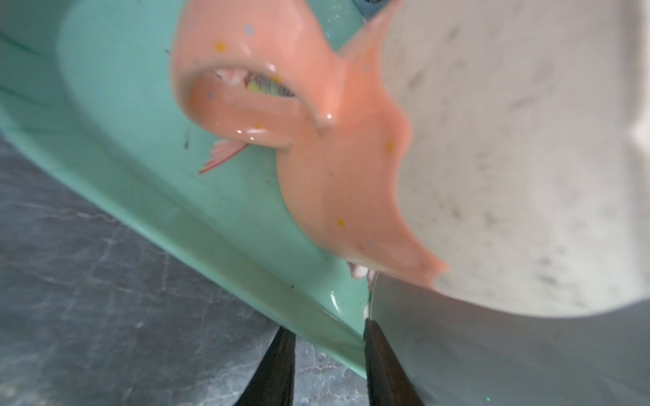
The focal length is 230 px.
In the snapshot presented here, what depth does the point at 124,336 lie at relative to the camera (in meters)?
0.073

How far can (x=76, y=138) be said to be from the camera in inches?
2.38

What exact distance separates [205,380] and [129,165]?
0.077 m

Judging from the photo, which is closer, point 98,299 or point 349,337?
point 98,299

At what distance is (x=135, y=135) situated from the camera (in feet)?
0.237

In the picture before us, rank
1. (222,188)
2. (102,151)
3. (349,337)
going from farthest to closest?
(349,337) > (222,188) > (102,151)

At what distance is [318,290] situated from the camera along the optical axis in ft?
0.360

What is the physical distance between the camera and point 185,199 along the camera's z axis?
0.080 m

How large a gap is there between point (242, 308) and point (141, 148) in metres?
0.066

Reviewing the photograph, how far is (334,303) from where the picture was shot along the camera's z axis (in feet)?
0.377

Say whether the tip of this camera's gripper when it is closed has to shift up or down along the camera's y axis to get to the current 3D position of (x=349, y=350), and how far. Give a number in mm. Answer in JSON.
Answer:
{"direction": "down", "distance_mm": 17}

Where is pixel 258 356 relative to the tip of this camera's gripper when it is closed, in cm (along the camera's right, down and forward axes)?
(-3.1, 1.1, 0.3)

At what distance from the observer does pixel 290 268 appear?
10.2cm

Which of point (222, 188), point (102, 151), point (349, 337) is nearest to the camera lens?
point (102, 151)

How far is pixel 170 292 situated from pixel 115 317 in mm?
15

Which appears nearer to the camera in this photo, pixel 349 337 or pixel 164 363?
pixel 164 363

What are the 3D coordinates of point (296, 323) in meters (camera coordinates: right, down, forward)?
(-0.015, 0.047, 0.093)

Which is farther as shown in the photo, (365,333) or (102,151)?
(365,333)

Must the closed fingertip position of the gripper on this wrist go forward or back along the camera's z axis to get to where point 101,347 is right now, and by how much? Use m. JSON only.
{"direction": "back", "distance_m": 0.024}

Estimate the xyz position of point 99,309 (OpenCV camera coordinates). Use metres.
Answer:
(-0.072, 0.031, 0.070)

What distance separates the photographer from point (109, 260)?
0.071 m

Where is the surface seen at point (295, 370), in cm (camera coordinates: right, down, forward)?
(-1.7, 7.5, 10.6)

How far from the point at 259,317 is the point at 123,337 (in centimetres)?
4.4

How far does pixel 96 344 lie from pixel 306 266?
0.235 ft

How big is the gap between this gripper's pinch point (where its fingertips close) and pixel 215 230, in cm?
6.0

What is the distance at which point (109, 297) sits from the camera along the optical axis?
0.233 feet
